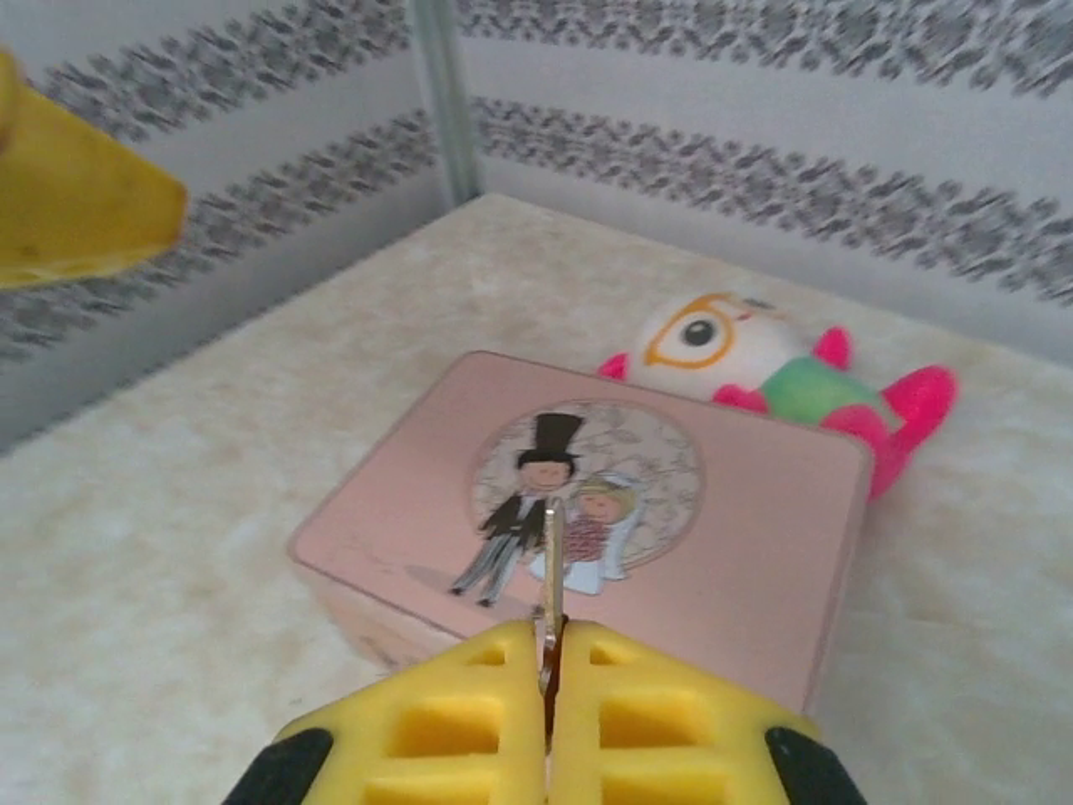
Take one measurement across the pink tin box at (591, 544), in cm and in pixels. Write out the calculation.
Actual span ≈ 24.1 cm
Edges: (340, 486), (838, 601)
Span in pixels = √((838 - 340)² + (601 - 486)²) = 511 px
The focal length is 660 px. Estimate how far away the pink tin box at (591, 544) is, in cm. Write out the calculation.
Depth = focal length · actual span / span in pixels = 660 · 24.1 / 511 = 31.1 cm
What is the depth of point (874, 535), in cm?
38.4
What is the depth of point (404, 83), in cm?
74.7
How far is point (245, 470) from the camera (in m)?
0.491
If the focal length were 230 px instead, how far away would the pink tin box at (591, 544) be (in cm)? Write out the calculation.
Depth = focal length · actual span / span in pixels = 230 · 24.1 / 511 = 10.8 cm
